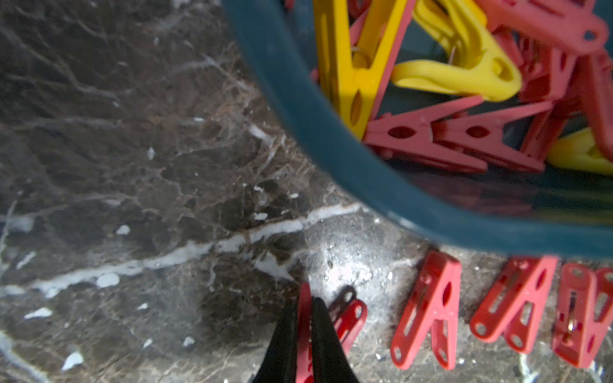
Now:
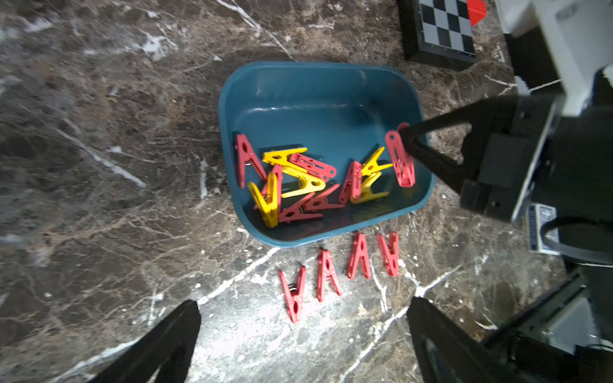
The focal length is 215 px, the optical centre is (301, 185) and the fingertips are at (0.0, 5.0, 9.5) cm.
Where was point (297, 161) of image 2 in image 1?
out of view
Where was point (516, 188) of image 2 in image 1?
out of view
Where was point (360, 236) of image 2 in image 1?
[546, 258]
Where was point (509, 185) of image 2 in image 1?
out of view
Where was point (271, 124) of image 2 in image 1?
out of view
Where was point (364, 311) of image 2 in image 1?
out of view
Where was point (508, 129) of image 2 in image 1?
out of view
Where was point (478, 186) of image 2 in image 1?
out of view
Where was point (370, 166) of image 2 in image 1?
out of view
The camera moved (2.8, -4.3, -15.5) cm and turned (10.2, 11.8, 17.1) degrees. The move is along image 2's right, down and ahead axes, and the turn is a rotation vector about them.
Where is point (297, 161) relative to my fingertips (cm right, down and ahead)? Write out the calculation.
Match in image 1: out of view, so can't triangulate
Estimated depth: about 25.8 cm
Right of the camera = (x - centre x) * depth / focal length = (297 - 301) * 25.8 / 215 = -0.5 cm
Down from the camera = (y - centre y) * depth / focal length = (161 - 185) * 25.8 / 215 = -2.9 cm
Offset = (right, down, depth) - fingertips = (-0.5, -2.9, 25.8) - (0.0, 5.0, 9.5) = (-0.5, -7.9, 16.3) cm
Between the fingers? no
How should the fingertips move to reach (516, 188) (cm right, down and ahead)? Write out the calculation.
Match in image 1: out of view, so can't triangulate
Estimated depth: about 11.4 cm
Right of the camera = (x - centre x) * depth / focal length = (516 - 301) * 11.4 / 215 = 11.4 cm
Down from the camera = (y - centre y) * depth / focal length = (188 - 185) * 11.4 / 215 = 0.2 cm
Offset = (right, down, depth) - fingertips = (11.4, 0.2, 11.4) - (0.0, 5.0, 9.5) = (11.4, -4.8, 1.9) cm
Between the fingers? no
